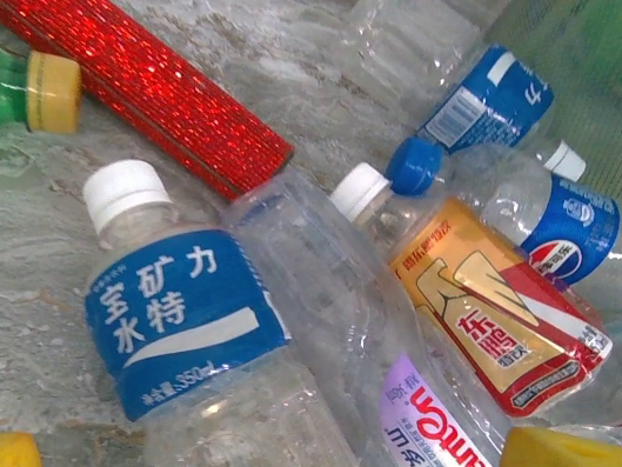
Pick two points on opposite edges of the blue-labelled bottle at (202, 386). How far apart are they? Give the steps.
Actual span ~ 5.5 cm
Opposite edges: (136, 421), (290, 341)
Apparent span = sqrt((290 - 136)**2 + (421 - 341)**2) = 174 px
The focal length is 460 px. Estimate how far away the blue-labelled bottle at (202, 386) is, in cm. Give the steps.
Distance = focal length * actual span / apparent span = 460 * 5.5 / 174 = 14.5 cm
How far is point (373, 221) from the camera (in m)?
0.211
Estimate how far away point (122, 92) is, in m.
0.203
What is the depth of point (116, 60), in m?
0.201
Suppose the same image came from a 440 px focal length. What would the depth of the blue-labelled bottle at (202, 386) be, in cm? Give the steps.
Distance = focal length * actual span / apparent span = 440 * 5.5 / 174 = 13.9 cm
